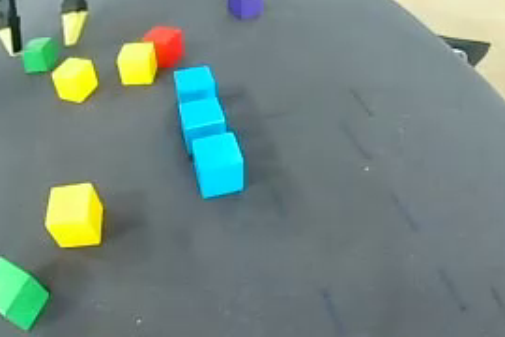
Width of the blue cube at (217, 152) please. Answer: about 3.0 centimeters
